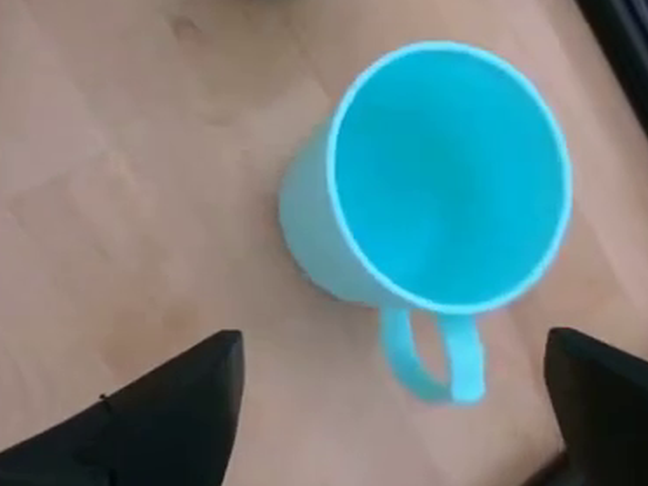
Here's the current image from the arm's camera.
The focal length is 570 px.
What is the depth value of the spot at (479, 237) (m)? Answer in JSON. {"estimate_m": 0.219}
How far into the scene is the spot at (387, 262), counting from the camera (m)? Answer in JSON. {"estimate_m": 0.255}
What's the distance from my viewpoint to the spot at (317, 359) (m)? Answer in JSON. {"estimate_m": 0.252}
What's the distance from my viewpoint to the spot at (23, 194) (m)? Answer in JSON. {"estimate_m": 0.226}
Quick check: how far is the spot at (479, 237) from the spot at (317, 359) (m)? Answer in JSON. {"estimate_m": 0.090}
